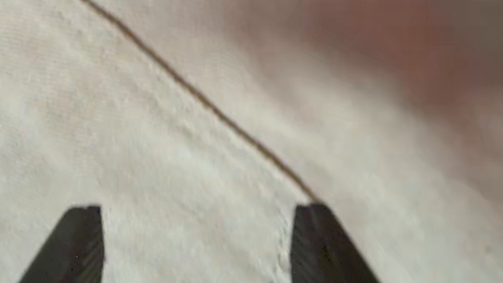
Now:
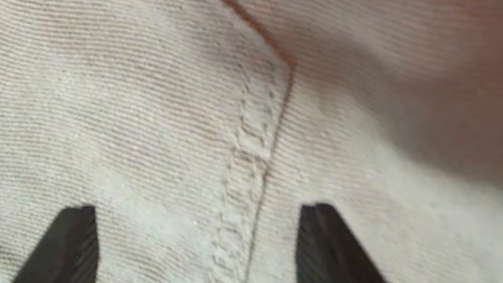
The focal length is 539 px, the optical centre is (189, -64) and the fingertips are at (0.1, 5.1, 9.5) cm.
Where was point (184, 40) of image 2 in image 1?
[225, 184]
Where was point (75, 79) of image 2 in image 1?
[121, 216]
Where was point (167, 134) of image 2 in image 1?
[209, 267]
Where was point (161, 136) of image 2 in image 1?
[204, 269]
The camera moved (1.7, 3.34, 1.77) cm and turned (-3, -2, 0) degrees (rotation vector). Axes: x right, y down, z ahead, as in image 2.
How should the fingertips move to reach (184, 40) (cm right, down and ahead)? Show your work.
Match in image 1: (225, 184)
Lens distortion: small, but non-square pixels can throw off triangulation
Depth by eye ≈ 12.8 cm
Right of the camera ≈ -0.1 cm
Down from the camera ≈ 2.3 cm
From the fingertips = (right, down, depth) - fingertips = (-0.1, 2.3, 12.8) - (0.1, 5.1, 9.5) = (-0.2, -2.8, 3.3) cm
Is that point where the fingertips would close? no
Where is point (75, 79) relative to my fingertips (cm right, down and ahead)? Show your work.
Match in image 1: (121, 216)
Lens distortion: small, but non-square pixels can throw off triangulation
Depth by eye ≈ 14.1 cm
Right of the camera ≈ -3.0 cm
Down from the camera ≈ 3.5 cm
From the fingertips = (right, down, depth) - fingertips = (-3.0, 3.5, 14.1) - (0.1, 5.1, 9.5) = (-3.1, -1.6, 4.6) cm
Is that point where the fingertips would close? no
